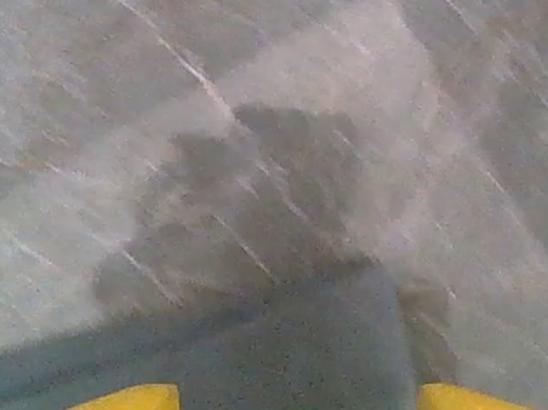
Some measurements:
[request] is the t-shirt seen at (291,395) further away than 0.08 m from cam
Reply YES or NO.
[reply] YES
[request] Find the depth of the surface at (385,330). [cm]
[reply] 12 cm, roughly.
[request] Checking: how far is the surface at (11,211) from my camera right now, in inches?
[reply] That's 5 in.
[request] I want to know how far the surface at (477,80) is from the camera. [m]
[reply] The camera is 0.11 m from the surface at (477,80).
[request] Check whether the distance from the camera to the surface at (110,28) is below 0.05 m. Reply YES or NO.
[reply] NO
